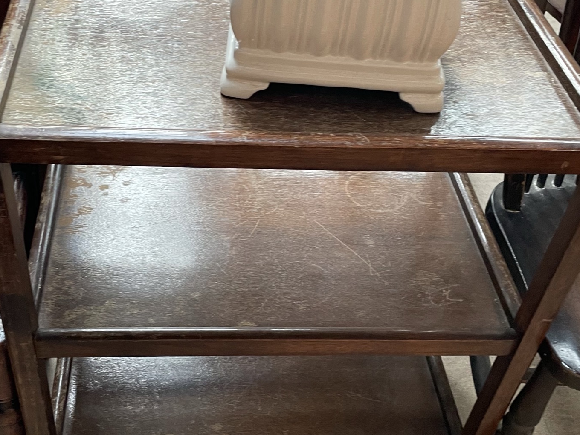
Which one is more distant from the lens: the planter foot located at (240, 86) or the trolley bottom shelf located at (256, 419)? the trolley bottom shelf
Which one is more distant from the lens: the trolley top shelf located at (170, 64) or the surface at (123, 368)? the surface at (123, 368)
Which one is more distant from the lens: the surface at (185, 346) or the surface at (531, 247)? the surface at (531, 247)
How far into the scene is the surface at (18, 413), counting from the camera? 4.4 feet
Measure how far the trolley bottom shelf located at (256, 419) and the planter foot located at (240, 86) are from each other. 1.7 feet
